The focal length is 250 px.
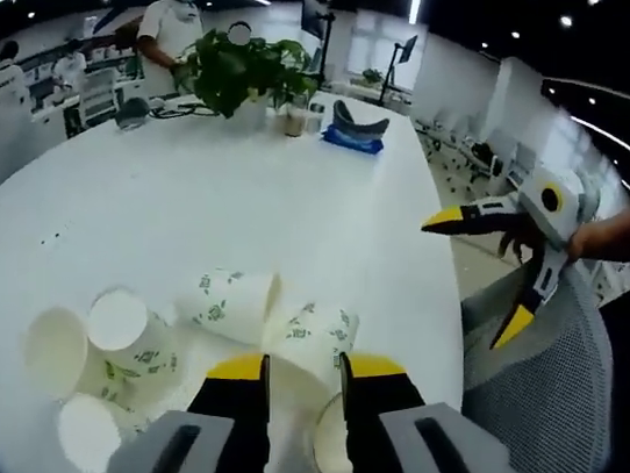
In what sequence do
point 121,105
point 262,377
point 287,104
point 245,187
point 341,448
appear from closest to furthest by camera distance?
point 262,377, point 341,448, point 245,187, point 287,104, point 121,105

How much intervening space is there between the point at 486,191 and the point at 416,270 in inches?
140.32

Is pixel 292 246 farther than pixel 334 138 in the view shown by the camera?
No

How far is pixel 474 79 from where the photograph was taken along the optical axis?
3611mm

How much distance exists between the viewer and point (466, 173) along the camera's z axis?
3.416 m

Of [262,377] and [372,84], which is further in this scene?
[372,84]

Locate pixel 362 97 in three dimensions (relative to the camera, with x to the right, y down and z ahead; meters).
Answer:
(0.737, -2.106, 3.253)

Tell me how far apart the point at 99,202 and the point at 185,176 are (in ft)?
0.584

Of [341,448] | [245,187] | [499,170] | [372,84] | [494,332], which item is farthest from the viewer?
[372,84]

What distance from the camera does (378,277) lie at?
0.314 metres

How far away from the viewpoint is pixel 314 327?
17.4 cm

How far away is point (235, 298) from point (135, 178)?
386mm

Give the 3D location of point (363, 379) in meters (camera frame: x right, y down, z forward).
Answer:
(0.018, 0.052, 0.078)

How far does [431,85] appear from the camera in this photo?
416.3 centimetres

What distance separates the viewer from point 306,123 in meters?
0.700

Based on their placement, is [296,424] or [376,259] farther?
[376,259]

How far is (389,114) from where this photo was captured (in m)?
1.410

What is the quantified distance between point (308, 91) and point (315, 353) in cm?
66.4

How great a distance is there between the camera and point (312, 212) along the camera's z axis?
39.4cm

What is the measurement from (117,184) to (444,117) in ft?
18.444

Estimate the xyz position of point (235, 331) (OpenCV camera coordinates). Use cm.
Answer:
(-6.0, 7.2, 17.0)

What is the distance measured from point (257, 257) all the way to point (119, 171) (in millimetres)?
391

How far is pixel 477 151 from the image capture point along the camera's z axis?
7.912 ft
